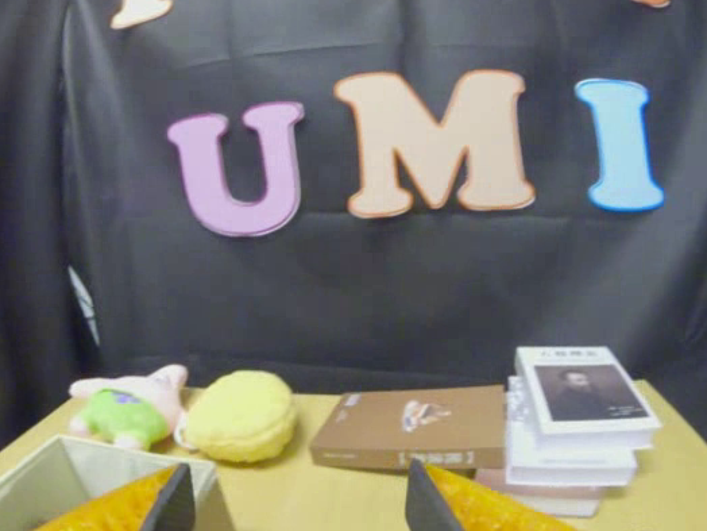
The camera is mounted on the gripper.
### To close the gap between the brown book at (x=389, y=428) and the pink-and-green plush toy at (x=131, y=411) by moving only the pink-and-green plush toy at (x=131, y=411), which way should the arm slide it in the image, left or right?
right

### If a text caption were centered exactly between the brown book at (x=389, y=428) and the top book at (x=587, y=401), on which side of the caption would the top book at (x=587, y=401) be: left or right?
right

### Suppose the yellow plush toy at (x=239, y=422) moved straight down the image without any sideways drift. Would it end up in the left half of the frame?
yes

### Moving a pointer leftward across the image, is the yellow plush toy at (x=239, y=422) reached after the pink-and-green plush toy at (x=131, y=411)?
no

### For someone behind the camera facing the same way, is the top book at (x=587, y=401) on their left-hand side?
no

